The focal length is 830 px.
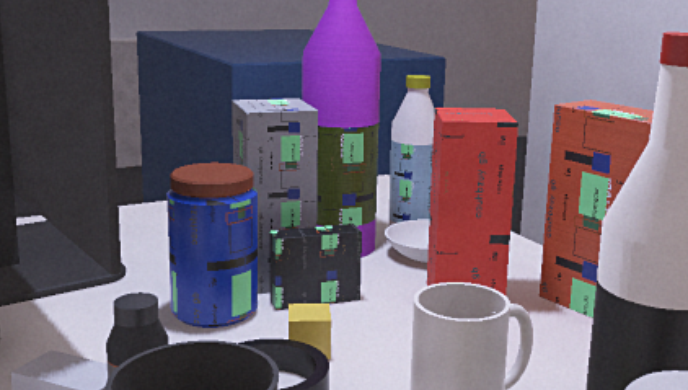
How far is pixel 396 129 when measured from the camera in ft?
3.32

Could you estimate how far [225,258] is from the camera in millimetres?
758

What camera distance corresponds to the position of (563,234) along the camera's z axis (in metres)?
0.82

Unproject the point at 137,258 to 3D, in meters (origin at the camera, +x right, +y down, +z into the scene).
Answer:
(-0.231, 0.071, 0.952)

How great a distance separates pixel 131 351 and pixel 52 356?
0.420 feet

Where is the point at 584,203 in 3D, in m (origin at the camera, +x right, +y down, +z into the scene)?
(0.234, 0.008, 0.790)

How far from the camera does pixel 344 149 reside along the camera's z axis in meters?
0.92

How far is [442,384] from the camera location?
1.871 feet

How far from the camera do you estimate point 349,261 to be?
82.7 centimetres

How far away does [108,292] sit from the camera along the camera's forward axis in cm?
85.7

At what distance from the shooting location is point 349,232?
819 mm

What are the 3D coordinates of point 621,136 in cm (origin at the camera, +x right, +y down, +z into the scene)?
(25.6, -5.4, 74.3)

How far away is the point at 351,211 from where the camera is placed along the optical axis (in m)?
0.94
